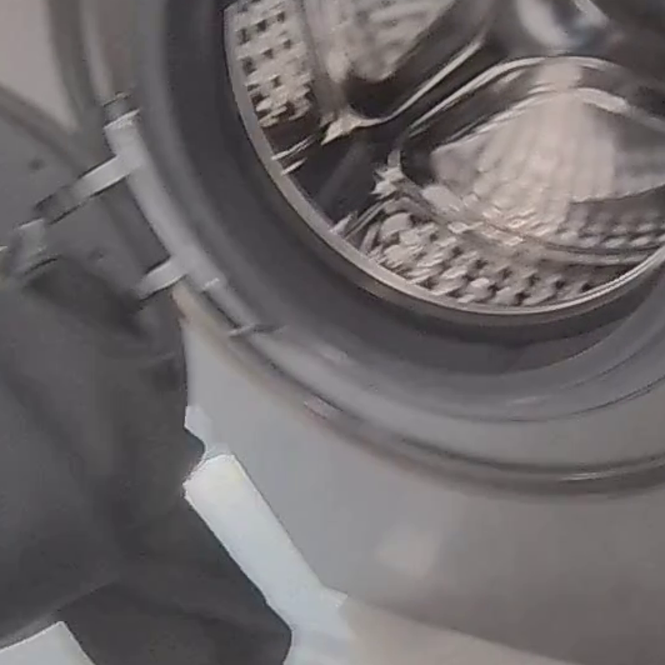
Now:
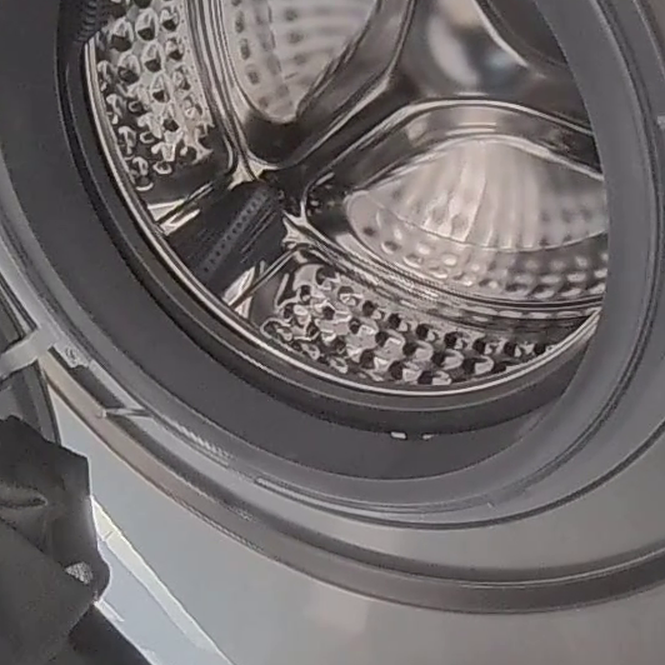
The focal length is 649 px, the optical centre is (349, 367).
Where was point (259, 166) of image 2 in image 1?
[354, 122]
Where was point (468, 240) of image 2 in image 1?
[545, 193]
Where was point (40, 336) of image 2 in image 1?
[178, 261]
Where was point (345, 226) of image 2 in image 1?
[433, 178]
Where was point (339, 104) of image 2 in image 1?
[432, 63]
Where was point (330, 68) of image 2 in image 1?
[425, 31]
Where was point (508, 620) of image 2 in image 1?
[598, 507]
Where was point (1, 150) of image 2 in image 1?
[167, 92]
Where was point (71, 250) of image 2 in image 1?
[213, 181]
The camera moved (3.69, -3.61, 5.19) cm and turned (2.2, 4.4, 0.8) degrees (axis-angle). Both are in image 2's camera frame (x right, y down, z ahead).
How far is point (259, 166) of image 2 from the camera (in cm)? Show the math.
In image 1: (354, 122)
Lens distortion: too large to triangulate
Estimated depth ≈ 59.0 cm
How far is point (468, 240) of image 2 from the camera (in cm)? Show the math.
In image 1: (545, 193)
Lens distortion: too large to triangulate
Estimated depth ≈ 54.5 cm
